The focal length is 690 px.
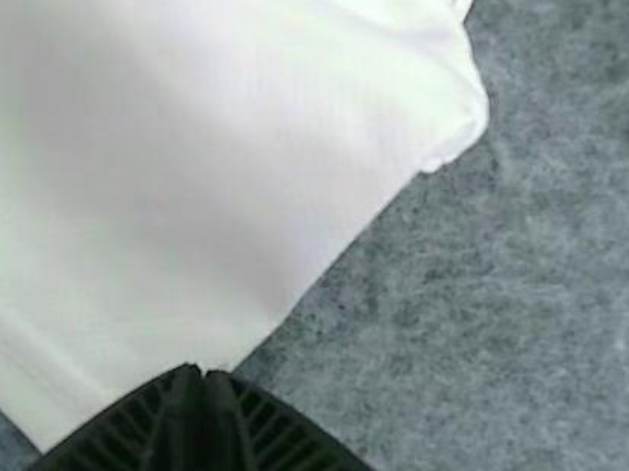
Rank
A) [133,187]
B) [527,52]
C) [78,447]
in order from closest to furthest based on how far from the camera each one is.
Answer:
[78,447]
[133,187]
[527,52]

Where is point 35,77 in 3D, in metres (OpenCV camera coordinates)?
(-0.048, -0.027, 0.117)

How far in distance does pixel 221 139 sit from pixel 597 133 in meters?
0.073

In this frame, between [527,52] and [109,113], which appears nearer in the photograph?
[109,113]

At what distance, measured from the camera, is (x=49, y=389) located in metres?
0.120

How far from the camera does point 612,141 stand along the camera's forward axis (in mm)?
138

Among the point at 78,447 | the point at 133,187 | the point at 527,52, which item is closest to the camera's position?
the point at 78,447

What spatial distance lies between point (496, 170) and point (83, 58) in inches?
3.08

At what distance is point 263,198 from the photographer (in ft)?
0.380

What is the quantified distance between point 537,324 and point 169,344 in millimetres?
69

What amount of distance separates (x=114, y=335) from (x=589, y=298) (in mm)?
89

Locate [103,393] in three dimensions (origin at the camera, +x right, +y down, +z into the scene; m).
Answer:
(-0.037, 0.028, 0.120)

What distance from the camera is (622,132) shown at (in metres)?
0.138

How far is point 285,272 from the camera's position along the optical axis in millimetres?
119

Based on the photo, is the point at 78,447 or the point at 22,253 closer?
the point at 78,447

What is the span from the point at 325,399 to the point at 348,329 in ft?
0.046

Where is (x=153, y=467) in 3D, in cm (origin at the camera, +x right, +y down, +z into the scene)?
(-2.3, 3.3, 9.8)

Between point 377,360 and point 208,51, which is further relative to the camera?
point 377,360

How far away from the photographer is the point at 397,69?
11.2cm

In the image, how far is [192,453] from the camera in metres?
0.113

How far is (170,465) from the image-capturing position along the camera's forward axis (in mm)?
108

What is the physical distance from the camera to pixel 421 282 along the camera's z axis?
13.4 cm

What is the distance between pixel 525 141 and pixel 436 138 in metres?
0.032
